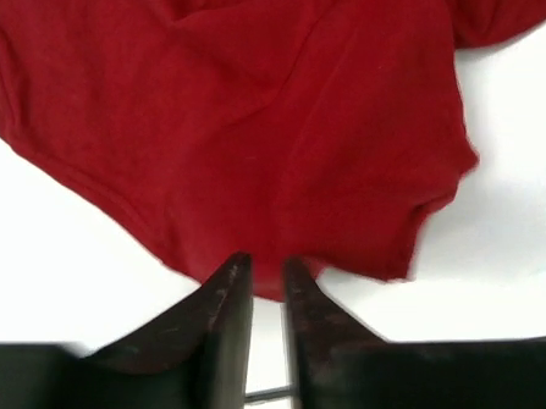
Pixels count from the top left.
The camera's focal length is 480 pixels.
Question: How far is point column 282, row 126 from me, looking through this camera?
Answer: approximately 251 mm

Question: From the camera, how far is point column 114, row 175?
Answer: approximately 319 mm

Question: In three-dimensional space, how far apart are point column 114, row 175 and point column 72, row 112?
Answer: approximately 51 mm

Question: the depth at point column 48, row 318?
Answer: approximately 366 mm

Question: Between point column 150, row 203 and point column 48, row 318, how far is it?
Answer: approximately 139 mm

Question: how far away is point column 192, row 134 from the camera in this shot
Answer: approximately 290 mm

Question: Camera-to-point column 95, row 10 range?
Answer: approximately 304 mm

